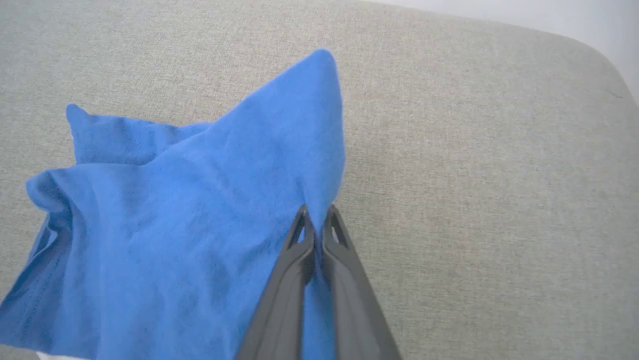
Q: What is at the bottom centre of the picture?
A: It's the pair of dark gripper fingers.
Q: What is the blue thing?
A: It's a piece of soft fabric, possibly a garment.
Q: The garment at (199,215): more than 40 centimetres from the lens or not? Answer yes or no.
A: No
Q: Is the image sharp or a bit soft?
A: A bit soft and hazy.
